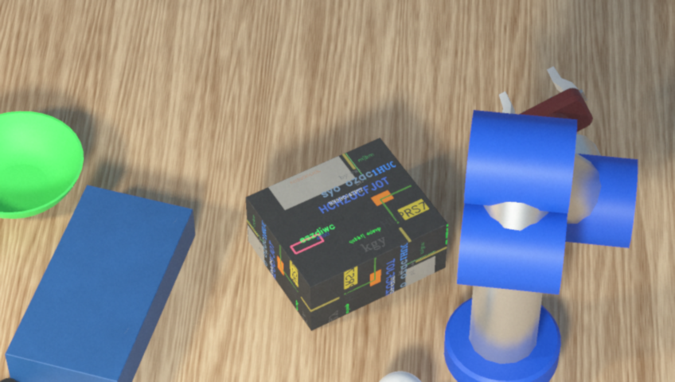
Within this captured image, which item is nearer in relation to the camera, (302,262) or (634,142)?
(302,262)

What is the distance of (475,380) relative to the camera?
216.3cm

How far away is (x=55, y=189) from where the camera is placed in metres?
2.365

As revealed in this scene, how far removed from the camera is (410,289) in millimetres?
2277

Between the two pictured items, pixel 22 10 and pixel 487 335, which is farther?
pixel 22 10

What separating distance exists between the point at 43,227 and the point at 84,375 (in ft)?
0.834

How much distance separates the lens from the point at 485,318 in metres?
2.121

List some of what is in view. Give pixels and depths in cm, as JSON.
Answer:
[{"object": "box", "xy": [346, 233], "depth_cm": 222.5}]

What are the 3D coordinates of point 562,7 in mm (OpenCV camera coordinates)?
(286, -234, 2561)

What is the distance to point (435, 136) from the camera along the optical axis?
242.3 cm

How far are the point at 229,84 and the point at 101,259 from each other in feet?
1.111

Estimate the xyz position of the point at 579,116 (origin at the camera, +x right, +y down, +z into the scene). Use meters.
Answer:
(0.270, -0.083, 2.244)

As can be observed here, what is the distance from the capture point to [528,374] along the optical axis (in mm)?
2160

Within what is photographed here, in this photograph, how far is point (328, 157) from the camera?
240.3cm

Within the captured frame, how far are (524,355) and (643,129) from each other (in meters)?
0.399

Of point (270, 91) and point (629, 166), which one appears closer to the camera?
point (629, 166)

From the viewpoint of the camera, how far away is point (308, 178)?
2275 mm

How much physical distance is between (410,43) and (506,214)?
552 millimetres
